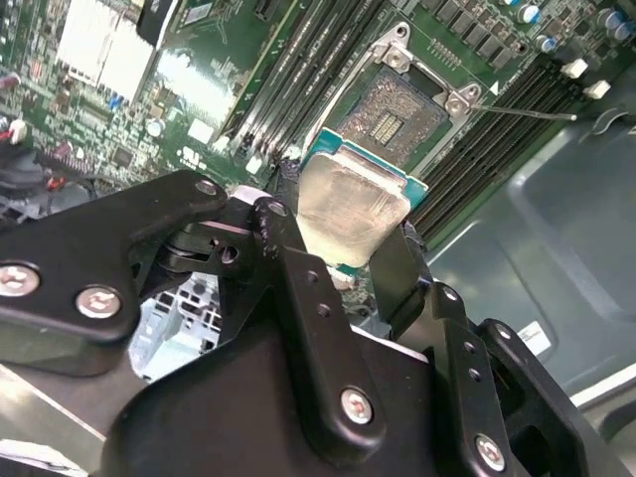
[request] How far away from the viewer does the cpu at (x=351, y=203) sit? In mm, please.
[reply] 144 millimeters
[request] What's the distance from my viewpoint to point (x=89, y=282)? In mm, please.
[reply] 62 millimeters
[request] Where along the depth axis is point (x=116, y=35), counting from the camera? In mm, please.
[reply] 210 millimeters
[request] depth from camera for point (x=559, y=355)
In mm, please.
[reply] 180 millimeters
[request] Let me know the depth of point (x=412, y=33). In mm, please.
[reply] 215 millimeters
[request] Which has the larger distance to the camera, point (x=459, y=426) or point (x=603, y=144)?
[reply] Point (x=603, y=144)
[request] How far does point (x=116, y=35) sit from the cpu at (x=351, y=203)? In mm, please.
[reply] 168 millimeters
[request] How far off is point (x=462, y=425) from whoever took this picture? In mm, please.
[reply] 69 millimeters
